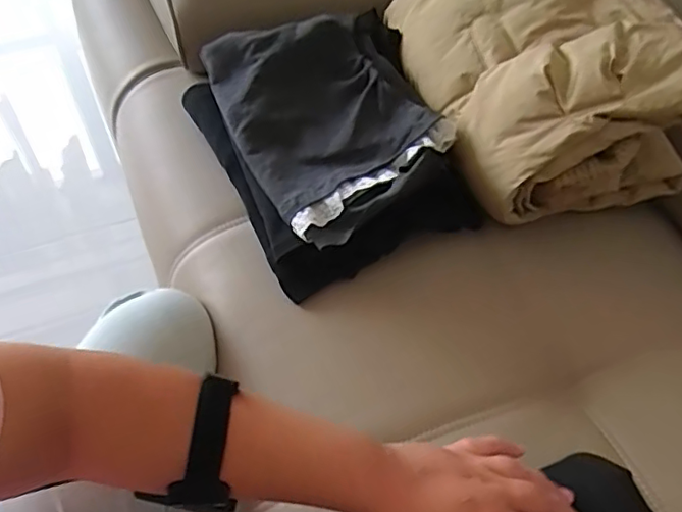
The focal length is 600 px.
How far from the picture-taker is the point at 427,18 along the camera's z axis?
65.9 cm

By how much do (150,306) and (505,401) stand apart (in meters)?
0.33

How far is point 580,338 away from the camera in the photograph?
57.3 cm

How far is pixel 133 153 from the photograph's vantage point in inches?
30.21

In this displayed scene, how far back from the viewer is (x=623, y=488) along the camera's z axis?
0.44 metres

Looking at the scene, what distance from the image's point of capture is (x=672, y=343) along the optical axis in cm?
59.5

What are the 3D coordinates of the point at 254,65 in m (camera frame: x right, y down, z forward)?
(-0.090, -0.196, 0.613)

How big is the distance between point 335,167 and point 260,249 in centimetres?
10.8

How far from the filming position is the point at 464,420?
0.51 metres

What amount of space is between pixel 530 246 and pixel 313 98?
26.4 centimetres

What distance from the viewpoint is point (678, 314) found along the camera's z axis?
24.26 inches

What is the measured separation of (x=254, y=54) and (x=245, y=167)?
125 millimetres

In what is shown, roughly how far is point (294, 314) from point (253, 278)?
0.06 m

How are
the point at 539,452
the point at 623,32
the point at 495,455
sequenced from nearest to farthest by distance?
the point at 495,455, the point at 539,452, the point at 623,32

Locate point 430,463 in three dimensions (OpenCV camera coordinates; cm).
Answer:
(5.7, 13.3, 38.6)

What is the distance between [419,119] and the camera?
1.936 ft

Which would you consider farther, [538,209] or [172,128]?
[172,128]

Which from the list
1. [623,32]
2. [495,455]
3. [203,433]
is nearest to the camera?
[203,433]

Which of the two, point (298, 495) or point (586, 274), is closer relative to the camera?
point (298, 495)

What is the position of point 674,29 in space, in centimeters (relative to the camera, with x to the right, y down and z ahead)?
(31.0, -21.2, 58.8)

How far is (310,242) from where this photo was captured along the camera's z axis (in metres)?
0.53

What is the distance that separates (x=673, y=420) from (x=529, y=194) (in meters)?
0.24

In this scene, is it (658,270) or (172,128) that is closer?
(658,270)
